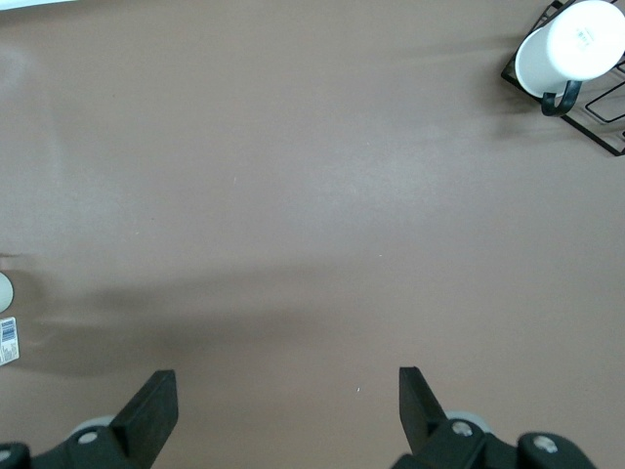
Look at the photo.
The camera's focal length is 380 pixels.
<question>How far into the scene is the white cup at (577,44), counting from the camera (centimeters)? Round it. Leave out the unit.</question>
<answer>43</answer>
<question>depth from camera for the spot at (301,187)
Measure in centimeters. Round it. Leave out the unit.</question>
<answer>61</answer>
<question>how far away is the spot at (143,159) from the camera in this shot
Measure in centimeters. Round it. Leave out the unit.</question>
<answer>62</answer>
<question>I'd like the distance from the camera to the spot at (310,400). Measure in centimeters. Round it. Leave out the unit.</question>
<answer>63</answer>
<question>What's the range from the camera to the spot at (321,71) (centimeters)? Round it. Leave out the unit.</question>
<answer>59</answer>
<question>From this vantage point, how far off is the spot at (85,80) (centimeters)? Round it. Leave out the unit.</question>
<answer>61</answer>
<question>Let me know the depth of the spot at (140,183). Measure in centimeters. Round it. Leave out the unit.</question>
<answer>62</answer>
